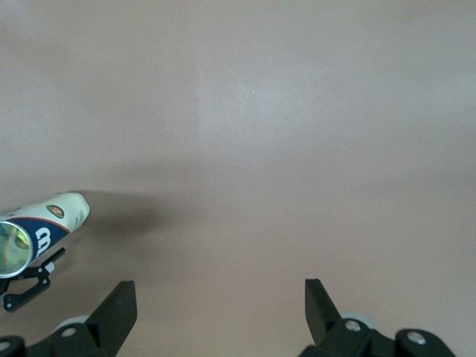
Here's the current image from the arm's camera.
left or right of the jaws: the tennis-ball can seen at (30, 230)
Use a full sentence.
Relative to the gripper, the tennis-ball can seen at (30, 230) is on the left.

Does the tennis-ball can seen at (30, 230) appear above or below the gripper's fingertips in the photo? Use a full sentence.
The tennis-ball can seen at (30, 230) appears above the gripper's fingertips in the photo.

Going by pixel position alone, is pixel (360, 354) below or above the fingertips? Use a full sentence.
In the shot, pixel (360, 354) is below the fingertips.

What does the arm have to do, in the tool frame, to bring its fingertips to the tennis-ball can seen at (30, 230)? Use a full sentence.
Using the gripper's own axes, the move from the fingertips to the tennis-ball can seen at (30, 230) is 0.258 m to the left, 0.030 m down and 0.206 m forward.

